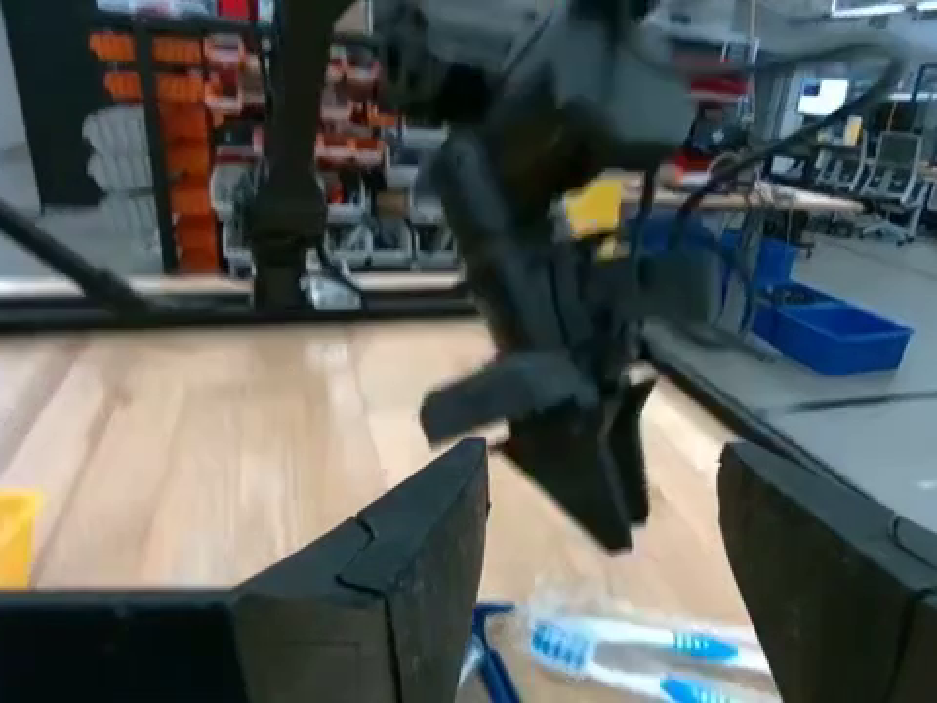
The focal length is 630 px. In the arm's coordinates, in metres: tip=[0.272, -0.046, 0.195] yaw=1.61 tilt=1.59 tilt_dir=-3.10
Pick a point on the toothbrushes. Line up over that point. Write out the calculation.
Toothbrushes: pixel (701, 645)
Going straight down, the gripper lands: below the picture
Gap right in the picture ≈ 0.084 m
Gap up in the picture ≈ 0.154 m
Picture right, in the arm's axes = (cos(yaw), sin(yaw)) = (cos(1.61), sin(1.61)) = (-0.039, 0.999)
Picture up, in the arm's axes = (-sin(yaw), cos(yaw)) = (-0.999, -0.039)
Move = gap right × picture right + gap up × picture up = 0.084 × (-0.039, 0.999) + 0.154 × (-0.999, -0.039) = (-0.157, 0.078) m
Goal = tip + move = (0.272, -0.046) + (-0.157, 0.078) = (0.115, 0.032) m
Distance to move = √((-0.157)² + 0.078²) = 0.175 m
Lined up before moving (within 0.02 m)? 0.175 ≥ 0.02, so no
